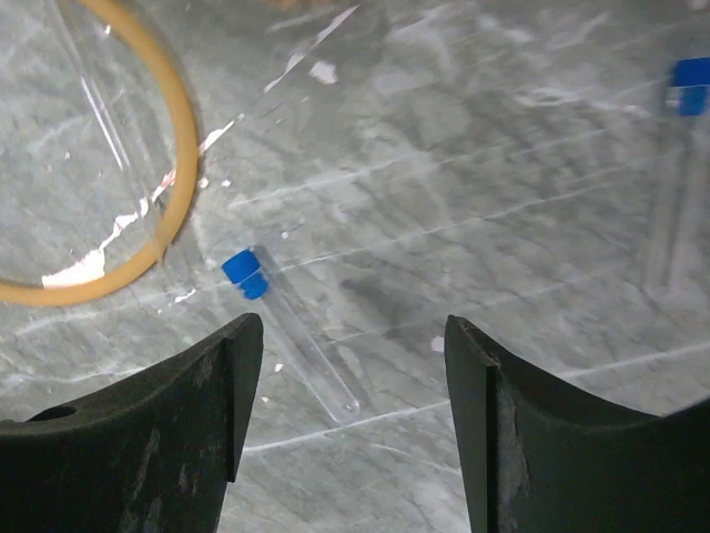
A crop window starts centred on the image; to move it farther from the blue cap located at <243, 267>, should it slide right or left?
right
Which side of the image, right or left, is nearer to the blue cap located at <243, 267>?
left
